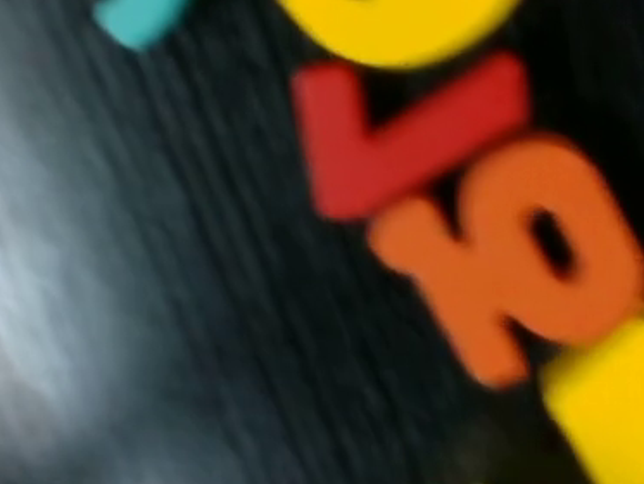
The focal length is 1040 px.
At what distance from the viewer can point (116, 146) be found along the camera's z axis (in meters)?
0.21

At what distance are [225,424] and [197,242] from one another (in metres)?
0.04

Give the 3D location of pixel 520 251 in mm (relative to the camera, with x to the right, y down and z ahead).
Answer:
(36, 2, 191)

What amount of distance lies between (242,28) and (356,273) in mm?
53

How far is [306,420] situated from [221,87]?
7.3cm

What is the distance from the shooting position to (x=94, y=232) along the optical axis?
0.22 meters

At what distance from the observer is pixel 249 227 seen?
211 millimetres

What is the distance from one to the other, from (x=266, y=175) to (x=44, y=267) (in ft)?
0.17

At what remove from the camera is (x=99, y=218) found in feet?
0.70

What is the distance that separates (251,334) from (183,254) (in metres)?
0.02

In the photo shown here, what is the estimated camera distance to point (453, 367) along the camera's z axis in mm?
215

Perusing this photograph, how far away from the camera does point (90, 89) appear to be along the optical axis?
0.21m

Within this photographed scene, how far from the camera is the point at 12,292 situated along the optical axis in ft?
0.73

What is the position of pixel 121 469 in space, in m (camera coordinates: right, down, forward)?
(-0.045, 0.051, 0.233)

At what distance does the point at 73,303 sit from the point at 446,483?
89mm

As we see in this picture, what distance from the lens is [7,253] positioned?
0.22m

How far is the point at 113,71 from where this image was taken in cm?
20.5

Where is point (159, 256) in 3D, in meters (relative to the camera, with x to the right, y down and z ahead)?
(-0.034, 0.003, 0.216)
